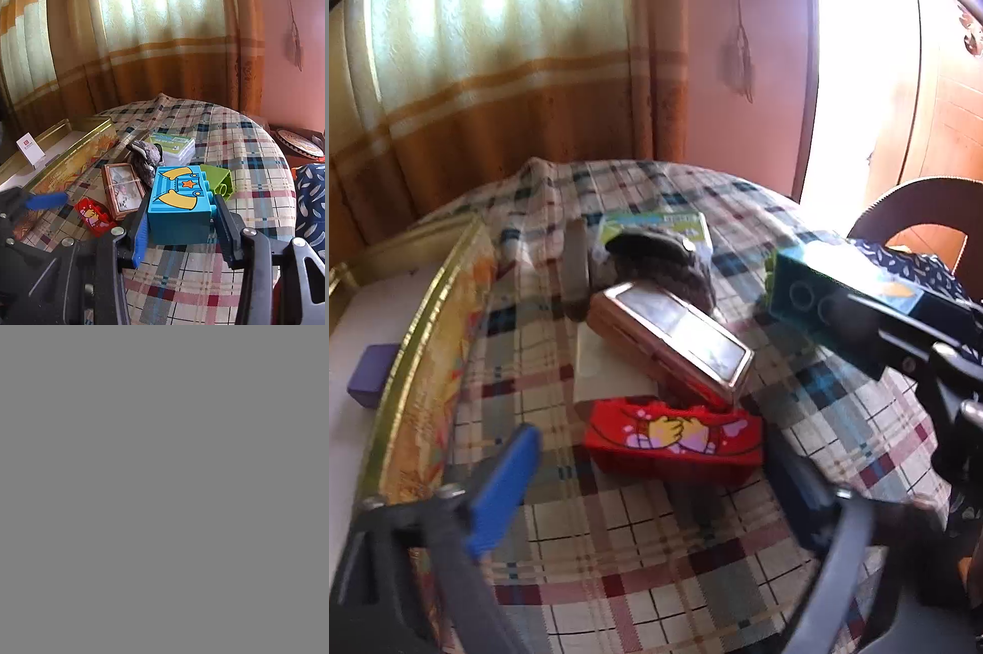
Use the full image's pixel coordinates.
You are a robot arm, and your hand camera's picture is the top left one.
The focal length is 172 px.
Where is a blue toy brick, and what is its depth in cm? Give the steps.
Pixel: (180, 199)
Edges: (148, 206), (212, 204)
Size in pixels = √((212 - 148)² + (206 - 204)²) = 64 px
Real size ≈ 3.9 cm
Distance from the camera = focal length · real size / size in pixels = 172 · 3.9 / 64 = 10.5 cm
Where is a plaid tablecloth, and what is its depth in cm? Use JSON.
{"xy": [252, 163], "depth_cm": 21.1}
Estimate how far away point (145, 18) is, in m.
0.511
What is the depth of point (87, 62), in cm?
66.6
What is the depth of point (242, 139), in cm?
26.2
